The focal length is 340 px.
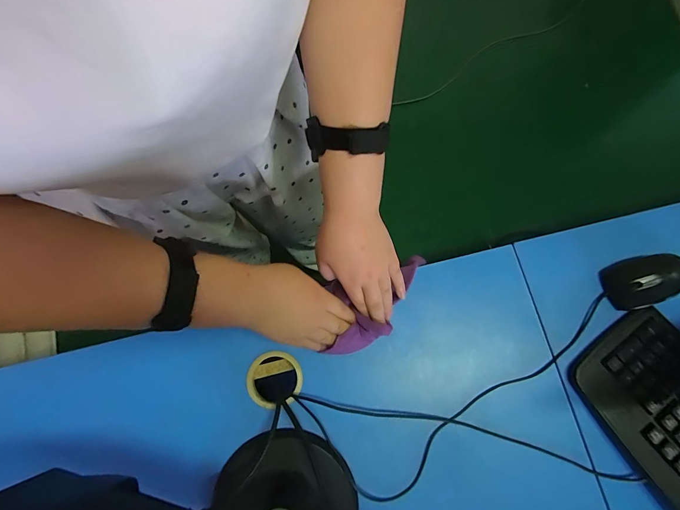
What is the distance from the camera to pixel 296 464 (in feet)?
1.267

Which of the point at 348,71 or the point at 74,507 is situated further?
the point at 74,507

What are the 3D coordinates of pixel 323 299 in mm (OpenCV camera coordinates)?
(-18, 51, 385)

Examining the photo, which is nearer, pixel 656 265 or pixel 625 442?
pixel 625 442

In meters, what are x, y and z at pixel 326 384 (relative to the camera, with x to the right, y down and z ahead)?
(-0.016, 0.162, 0.424)

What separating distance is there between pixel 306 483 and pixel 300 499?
16 mm

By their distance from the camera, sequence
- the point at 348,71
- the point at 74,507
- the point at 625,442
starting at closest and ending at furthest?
the point at 348,71 → the point at 74,507 → the point at 625,442

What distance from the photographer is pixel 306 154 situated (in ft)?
1.712

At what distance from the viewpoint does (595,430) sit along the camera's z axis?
1.321 ft

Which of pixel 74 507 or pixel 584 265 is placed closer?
pixel 74 507

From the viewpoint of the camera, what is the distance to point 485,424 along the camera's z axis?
409mm

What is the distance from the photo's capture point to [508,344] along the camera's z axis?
0.436 m

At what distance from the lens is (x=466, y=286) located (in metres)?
0.457

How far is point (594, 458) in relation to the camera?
1.299ft

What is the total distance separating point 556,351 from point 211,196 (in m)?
0.471

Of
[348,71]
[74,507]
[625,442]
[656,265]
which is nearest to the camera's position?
[348,71]

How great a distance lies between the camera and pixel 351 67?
0.966ft

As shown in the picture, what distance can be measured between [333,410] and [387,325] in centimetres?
12.0

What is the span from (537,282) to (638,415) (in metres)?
0.186

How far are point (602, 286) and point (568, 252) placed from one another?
62 millimetres

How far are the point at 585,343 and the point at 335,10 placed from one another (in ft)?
1.505

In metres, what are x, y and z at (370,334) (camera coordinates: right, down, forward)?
(0.038, 0.098, 0.417)

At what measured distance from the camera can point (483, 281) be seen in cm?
45.8
